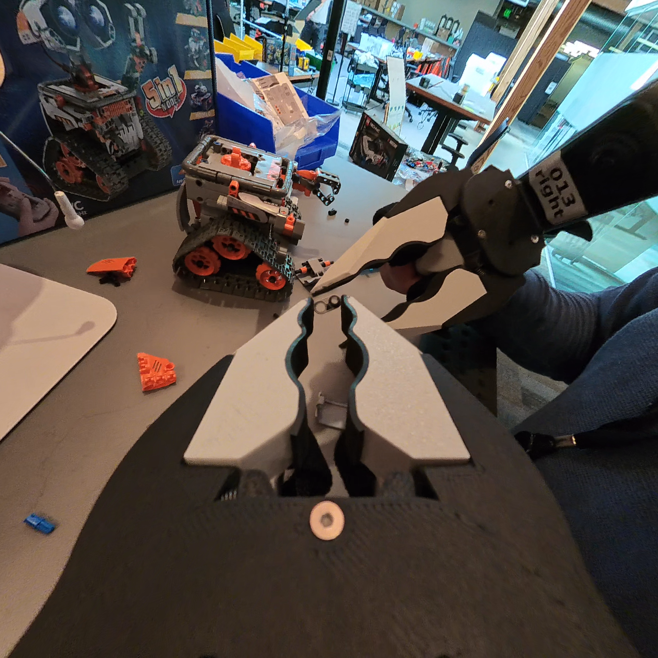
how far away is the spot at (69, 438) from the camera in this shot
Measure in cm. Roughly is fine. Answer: Roughly 20 centimeters.
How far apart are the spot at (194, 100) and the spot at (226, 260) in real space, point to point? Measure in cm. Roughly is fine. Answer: approx 22 centimeters
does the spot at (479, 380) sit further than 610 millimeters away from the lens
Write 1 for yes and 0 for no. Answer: 0
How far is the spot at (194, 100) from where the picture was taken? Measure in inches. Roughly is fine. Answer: Looks like 14 inches.
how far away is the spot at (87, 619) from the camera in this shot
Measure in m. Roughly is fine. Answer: Looks like 0.04 meters.
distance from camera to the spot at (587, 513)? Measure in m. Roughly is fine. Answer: Around 0.20 meters.
